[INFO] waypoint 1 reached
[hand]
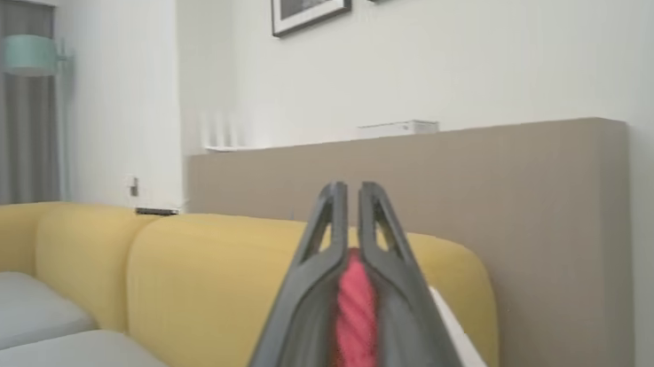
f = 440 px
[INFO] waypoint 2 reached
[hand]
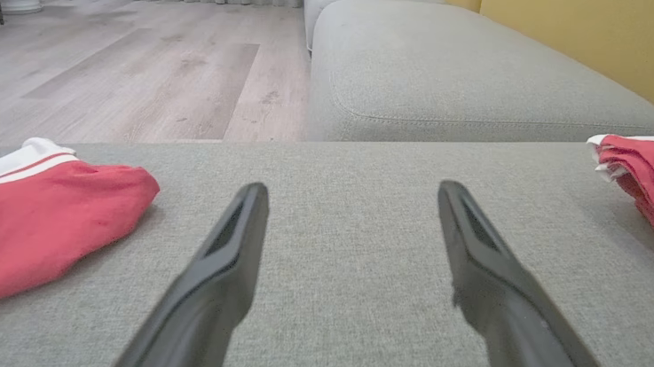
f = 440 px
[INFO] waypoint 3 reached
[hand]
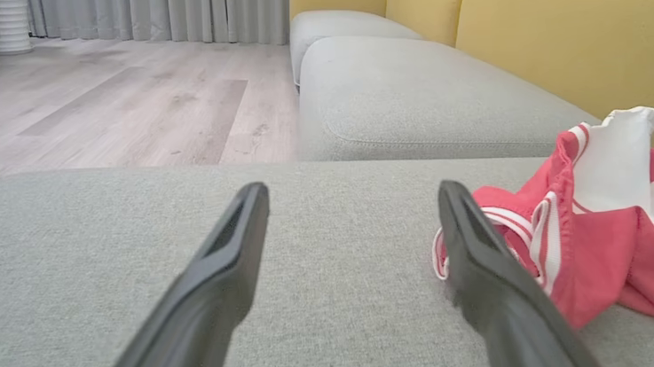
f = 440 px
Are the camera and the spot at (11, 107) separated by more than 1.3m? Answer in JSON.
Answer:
{"value": true}
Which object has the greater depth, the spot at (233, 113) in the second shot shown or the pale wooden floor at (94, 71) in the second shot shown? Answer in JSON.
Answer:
{"value": "pale wooden floor at (94, 71) in the second shot shown"}
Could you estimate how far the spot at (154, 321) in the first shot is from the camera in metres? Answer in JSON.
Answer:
{"value_m": 1.3}
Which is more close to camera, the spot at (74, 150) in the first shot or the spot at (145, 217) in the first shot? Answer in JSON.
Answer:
{"value": "spot at (145, 217) in the first shot"}
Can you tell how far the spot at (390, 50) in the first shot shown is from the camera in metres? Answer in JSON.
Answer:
{"value_m": 1.3}
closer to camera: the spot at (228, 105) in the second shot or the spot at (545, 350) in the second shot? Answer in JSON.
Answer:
{"value": "spot at (545, 350) in the second shot"}
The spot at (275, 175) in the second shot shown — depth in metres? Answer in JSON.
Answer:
{"value_m": 0.4}
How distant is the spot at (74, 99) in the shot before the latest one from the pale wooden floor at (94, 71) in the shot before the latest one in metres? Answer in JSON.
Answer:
{"value_m": 0.3}
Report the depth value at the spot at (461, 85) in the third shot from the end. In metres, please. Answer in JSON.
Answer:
{"value_m": 1.2}
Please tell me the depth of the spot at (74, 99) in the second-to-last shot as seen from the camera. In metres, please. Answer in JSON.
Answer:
{"value_m": 1.5}
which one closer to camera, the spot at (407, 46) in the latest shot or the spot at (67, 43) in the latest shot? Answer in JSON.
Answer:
{"value": "spot at (407, 46) in the latest shot"}
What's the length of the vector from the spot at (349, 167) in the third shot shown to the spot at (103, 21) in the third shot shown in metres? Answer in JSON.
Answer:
{"value_m": 3.7}
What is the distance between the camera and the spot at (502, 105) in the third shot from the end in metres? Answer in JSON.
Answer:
{"value_m": 1.1}
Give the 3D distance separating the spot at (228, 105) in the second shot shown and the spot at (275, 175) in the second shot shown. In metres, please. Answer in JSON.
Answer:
{"value_m": 1.2}
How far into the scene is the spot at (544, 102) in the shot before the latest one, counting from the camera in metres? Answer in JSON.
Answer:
{"value_m": 0.6}
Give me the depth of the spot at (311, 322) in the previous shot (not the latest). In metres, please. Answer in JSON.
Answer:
{"value_m": 0.2}
